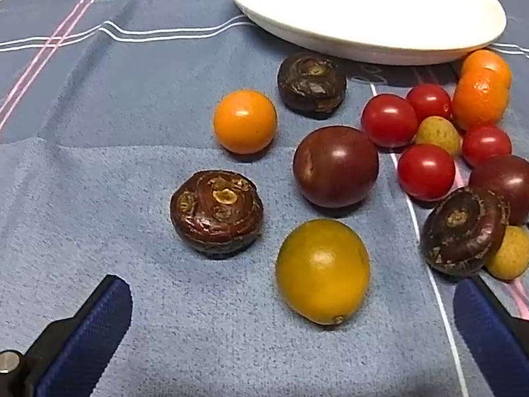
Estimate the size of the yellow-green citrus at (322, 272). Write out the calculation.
Real size ≈ 3.9 cm
Edges: (301, 316), (346, 225)
Apparent size = sqrt((346 - 301)^2 + (316 - 225)^2) = 102 px
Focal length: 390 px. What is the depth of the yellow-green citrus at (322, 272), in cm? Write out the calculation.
Distance from the camera = focal length * real size / apparent size = 390 * 3.9 / 102 = 14.9 cm
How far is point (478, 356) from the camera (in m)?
0.09
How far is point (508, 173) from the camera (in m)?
0.17
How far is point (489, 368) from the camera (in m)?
0.08
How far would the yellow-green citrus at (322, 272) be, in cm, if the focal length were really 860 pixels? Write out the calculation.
Distance from the camera = focal length * real size / apparent size = 860 * 3.9 / 102 = 32.9 cm
